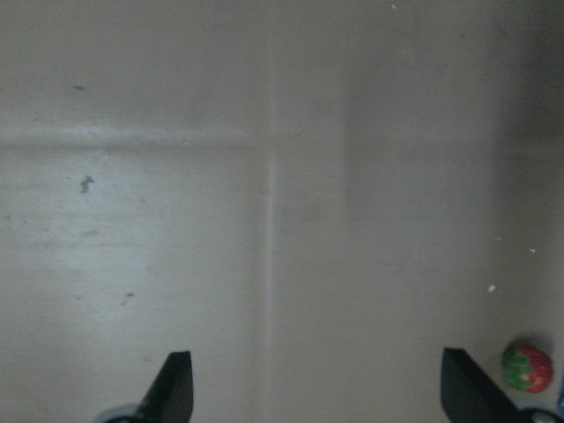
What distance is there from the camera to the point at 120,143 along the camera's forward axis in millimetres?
264

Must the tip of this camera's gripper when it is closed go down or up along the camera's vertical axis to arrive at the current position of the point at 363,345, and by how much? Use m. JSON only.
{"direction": "down", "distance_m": 0.040}

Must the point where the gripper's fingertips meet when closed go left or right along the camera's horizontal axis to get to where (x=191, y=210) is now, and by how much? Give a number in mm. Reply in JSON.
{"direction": "left", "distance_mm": 74}

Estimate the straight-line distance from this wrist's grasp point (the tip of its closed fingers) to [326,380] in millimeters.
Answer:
166

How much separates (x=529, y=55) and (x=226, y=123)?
197mm

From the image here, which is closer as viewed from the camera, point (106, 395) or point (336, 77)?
point (336, 77)

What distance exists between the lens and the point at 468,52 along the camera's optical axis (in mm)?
257

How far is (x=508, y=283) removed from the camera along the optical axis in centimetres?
29.5

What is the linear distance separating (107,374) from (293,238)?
0.567 ft

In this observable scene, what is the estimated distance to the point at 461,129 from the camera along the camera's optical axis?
0.880 feet

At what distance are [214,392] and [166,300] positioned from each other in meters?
0.083

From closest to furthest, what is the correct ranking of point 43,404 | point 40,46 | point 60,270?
point 40,46, point 60,270, point 43,404

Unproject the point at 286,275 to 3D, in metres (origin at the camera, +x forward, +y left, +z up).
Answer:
(0.289, -0.003, -0.044)

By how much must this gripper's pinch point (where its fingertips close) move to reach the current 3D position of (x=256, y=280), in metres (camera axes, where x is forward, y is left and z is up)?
(0.129, 0.031, 0.010)

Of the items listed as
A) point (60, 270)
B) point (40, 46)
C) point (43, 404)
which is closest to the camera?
point (40, 46)

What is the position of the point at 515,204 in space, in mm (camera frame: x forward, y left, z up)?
(281, -160, 6)

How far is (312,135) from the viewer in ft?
0.874

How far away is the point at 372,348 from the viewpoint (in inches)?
11.98

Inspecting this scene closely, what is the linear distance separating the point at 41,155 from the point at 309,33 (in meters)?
0.188

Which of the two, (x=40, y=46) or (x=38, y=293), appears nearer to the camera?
(x=40, y=46)

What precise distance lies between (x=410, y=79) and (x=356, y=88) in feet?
0.113

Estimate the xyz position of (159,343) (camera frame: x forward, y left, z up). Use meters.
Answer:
(0.299, 0.090, -0.095)

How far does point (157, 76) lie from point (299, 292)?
0.172m

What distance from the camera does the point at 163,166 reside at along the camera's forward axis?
268 millimetres

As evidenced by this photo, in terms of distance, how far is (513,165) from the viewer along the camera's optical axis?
0.275 metres

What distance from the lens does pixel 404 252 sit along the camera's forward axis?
11.31 inches

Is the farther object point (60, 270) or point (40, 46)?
point (60, 270)
